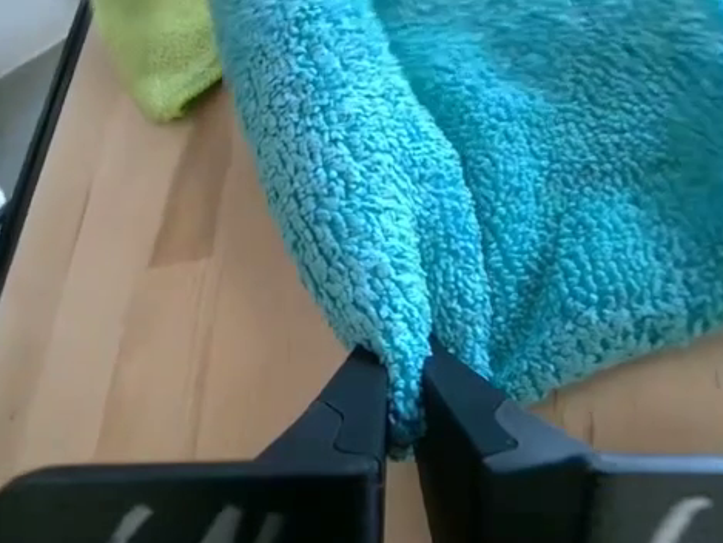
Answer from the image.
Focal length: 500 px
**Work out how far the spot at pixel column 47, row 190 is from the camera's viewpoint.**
Approximately 19.2 cm

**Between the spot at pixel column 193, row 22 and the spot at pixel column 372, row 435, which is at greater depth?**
The spot at pixel column 193, row 22

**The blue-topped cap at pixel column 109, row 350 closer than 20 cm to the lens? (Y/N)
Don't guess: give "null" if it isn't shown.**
null

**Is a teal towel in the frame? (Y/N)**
Y

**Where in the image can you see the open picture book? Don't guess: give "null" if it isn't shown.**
null

